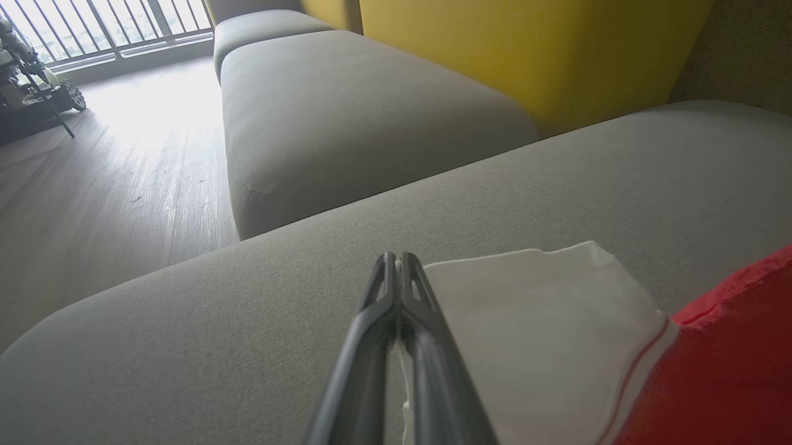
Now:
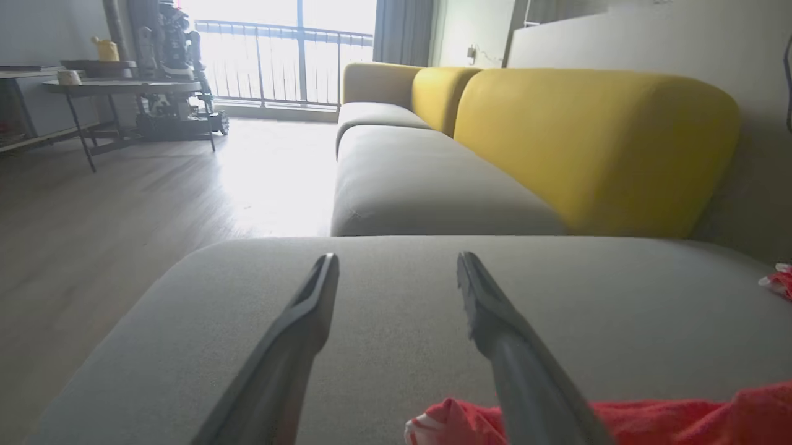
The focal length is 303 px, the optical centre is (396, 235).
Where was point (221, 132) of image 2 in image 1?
[76, 108]
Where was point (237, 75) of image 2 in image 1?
[69, 27]
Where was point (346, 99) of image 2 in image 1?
[216, 18]
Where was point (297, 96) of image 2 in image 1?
[157, 32]
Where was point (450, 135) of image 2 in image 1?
[359, 31]
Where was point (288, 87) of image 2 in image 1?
[141, 24]
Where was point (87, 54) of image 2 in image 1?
out of view
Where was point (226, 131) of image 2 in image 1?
[82, 106]
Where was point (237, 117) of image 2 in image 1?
[92, 82]
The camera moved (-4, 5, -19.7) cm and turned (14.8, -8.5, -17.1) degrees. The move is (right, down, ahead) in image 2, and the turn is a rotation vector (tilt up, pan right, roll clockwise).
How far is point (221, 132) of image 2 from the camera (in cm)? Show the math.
In image 1: (76, 108)
Lens distortion: too large to triangulate
Estimated depth ≈ 261.3 cm
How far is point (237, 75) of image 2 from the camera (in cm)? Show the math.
In image 1: (69, 27)
Lens distortion: too large to triangulate
Estimated depth ≈ 345.8 cm
